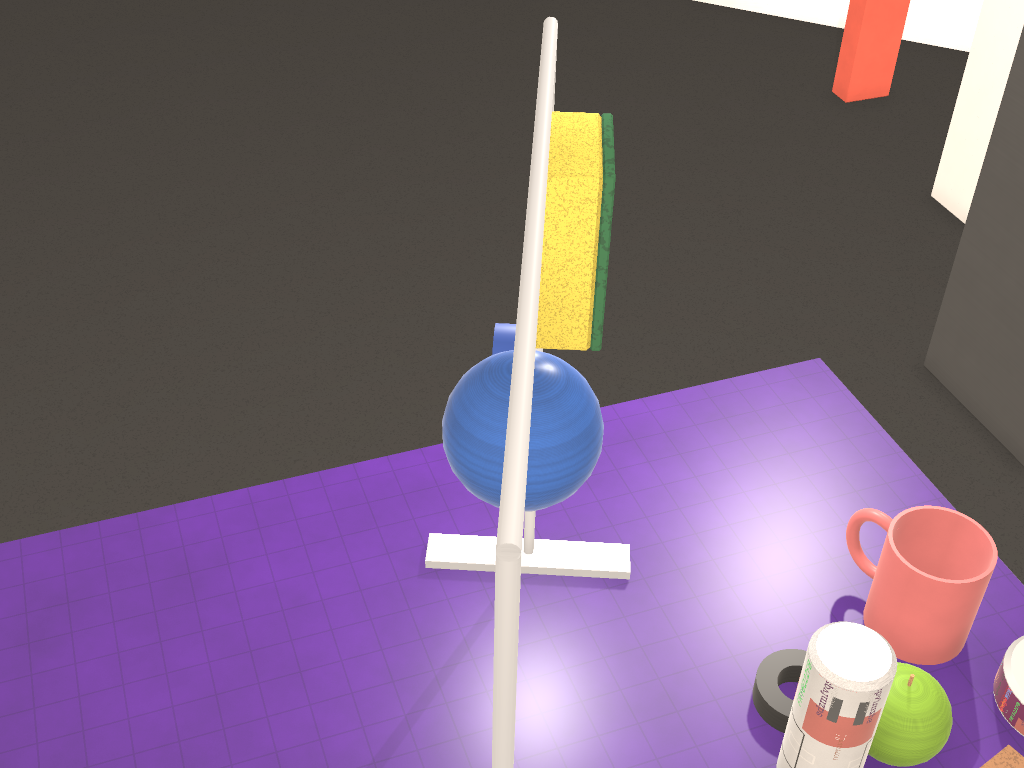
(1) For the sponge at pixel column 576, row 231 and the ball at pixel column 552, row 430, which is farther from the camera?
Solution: the sponge
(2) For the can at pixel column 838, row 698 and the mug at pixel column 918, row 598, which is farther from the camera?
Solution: the mug
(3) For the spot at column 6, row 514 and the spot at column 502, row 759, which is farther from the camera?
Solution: the spot at column 6, row 514
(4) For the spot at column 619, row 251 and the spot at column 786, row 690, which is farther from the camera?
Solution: the spot at column 619, row 251
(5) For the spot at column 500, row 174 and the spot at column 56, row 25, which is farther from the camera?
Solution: the spot at column 56, row 25
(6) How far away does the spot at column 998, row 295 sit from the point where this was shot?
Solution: 2.140 meters
